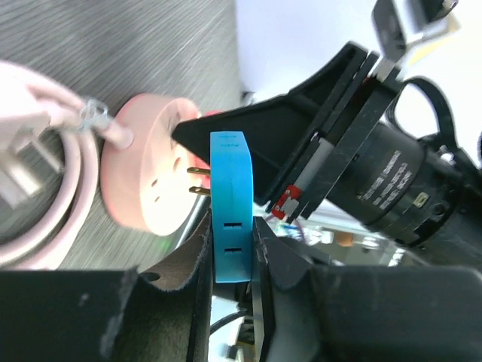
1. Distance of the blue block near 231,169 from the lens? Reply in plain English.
The blue block near 231,169 lies at roughly 11.6 centimeters from the camera.
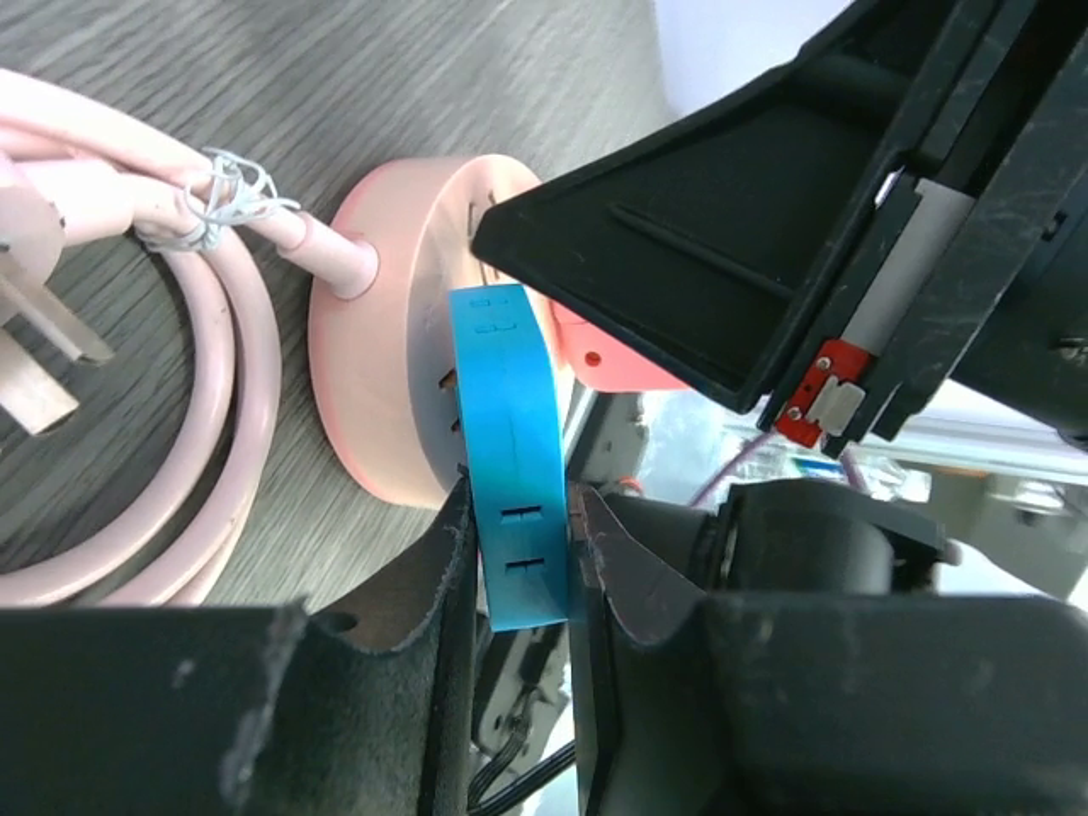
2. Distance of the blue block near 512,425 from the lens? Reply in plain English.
The blue block near 512,425 lies at roughly 11.6 centimeters from the camera.
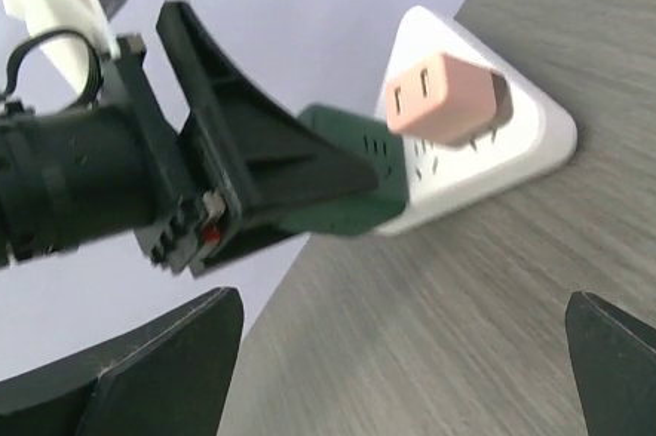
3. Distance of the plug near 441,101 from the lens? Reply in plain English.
The plug near 441,101 lies at roughly 24.2 centimeters from the camera.
